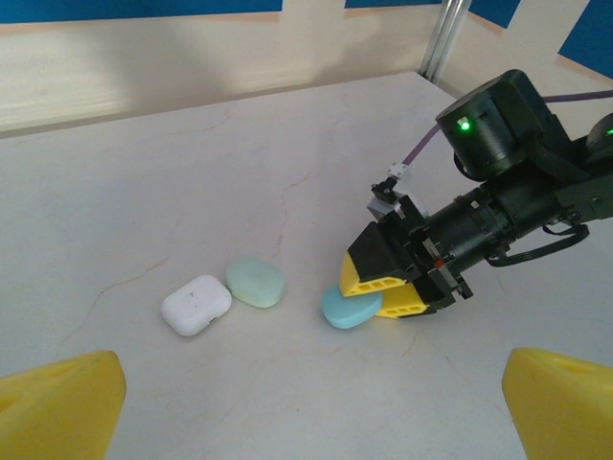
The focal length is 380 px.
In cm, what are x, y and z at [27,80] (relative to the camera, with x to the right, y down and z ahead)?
(-36.0, -19.1, 48.0)

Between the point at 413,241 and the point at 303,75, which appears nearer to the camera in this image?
the point at 413,241

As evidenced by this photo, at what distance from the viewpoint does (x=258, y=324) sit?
0.35 m

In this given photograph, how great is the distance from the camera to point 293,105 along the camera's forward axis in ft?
2.12

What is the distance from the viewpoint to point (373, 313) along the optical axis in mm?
358

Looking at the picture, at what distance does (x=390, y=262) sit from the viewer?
30.9 cm

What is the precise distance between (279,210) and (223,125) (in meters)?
0.20

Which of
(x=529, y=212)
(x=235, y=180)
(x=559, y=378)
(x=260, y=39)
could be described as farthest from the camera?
(x=260, y=39)

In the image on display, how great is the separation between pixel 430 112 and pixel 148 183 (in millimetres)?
513

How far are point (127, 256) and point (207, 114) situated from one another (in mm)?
294

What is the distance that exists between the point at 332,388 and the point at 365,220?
0.711ft

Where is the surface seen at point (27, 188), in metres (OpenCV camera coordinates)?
(-0.324, -0.048, 0.432)

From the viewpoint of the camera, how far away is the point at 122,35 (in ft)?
1.66

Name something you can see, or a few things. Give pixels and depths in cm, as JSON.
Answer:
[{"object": "white case", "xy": [195, 305], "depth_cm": 33.6}, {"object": "table", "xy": [192, 172], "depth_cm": 49.1}]

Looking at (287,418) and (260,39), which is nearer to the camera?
(287,418)

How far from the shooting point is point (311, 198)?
0.49 metres

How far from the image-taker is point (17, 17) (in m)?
0.44

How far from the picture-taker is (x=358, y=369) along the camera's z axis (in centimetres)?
33.7
